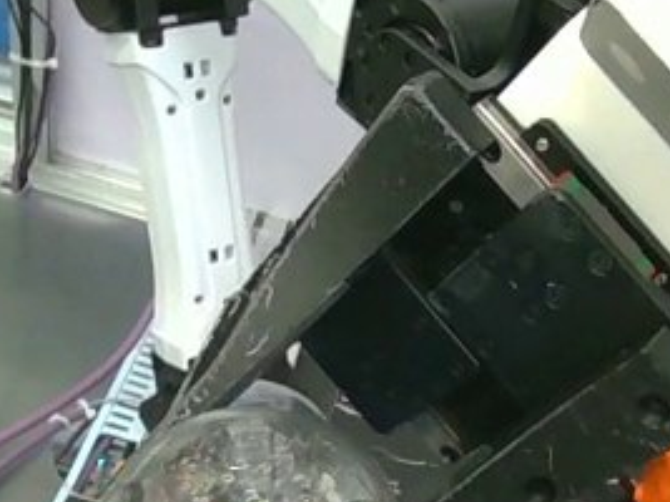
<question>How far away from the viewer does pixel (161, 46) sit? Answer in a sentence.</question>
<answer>The camera sees pixel (161, 46) at a depth of 527 millimetres.</answer>
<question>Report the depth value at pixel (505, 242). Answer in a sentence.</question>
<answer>In camera coordinates, pixel (505, 242) has a depth of 227 millimetres.</answer>
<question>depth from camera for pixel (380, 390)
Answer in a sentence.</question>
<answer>The distance from the camera to pixel (380, 390) is 264 millimetres.</answer>
